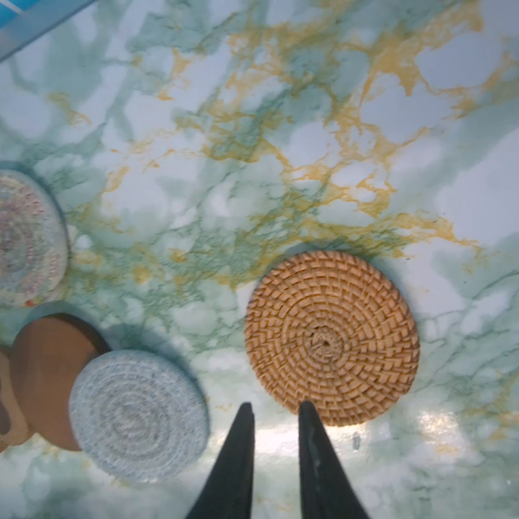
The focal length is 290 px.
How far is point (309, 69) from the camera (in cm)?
16.6
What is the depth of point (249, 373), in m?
0.199
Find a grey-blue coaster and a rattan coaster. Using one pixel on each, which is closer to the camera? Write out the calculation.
Grey-blue coaster: pixel (137, 406), depth ~ 21.4 cm
Rattan coaster: pixel (330, 325), depth ~ 17.6 cm
Compare the depths: 17.6 < 21.4
Closer to the camera: rattan coaster
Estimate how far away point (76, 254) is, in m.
0.223
